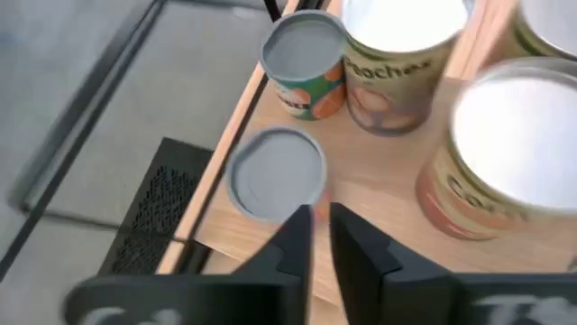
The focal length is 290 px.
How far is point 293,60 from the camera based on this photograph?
205mm

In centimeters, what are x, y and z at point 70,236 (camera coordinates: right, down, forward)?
(-99.8, 32.2, 130.7)

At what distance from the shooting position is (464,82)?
22.8 cm

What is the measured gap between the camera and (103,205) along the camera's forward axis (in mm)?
1319

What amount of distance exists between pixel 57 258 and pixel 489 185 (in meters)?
1.67

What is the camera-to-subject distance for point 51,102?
1636 mm

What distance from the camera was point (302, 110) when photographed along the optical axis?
23.2cm

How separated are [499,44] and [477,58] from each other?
149 millimetres

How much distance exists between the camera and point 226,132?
0.29 m

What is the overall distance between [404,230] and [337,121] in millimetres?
99

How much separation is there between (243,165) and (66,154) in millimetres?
1710

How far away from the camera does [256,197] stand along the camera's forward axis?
179 mm

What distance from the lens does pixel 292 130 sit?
7.08 inches

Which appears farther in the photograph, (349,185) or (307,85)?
(349,185)

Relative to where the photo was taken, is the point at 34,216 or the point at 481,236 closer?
the point at 481,236

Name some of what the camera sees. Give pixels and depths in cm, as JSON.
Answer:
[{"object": "small grey-topped can", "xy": [276, 171], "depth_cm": 18.1}]

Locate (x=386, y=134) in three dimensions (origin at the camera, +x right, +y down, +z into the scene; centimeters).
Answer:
(7.2, -2.4, 22.3)

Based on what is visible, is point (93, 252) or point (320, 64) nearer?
point (320, 64)
